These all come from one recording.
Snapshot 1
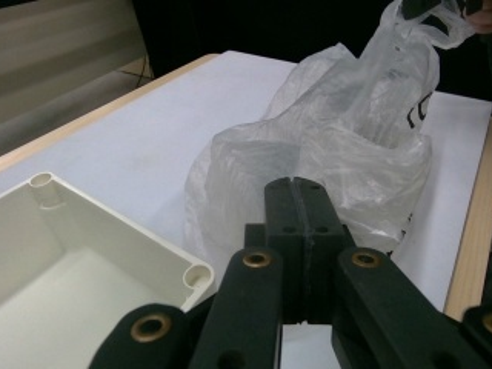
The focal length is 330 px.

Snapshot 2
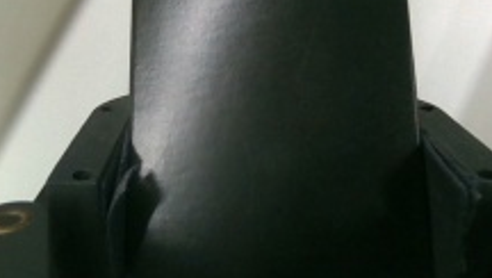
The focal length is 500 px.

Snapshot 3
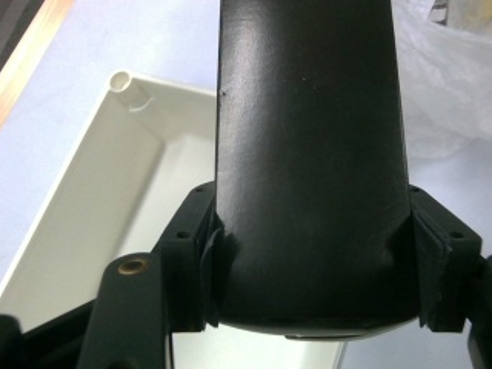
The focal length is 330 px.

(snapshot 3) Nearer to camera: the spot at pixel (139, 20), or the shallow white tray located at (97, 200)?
the shallow white tray located at (97, 200)

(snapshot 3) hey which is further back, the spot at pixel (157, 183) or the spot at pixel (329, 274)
the spot at pixel (157, 183)

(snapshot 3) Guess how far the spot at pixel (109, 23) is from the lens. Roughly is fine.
0.38 metres

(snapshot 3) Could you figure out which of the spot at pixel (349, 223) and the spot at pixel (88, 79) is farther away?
the spot at pixel (88, 79)

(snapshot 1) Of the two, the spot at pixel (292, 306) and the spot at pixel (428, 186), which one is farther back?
the spot at pixel (428, 186)

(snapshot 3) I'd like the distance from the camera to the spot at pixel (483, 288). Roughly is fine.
0.06 metres

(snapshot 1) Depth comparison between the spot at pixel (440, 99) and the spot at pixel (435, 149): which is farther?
the spot at pixel (440, 99)

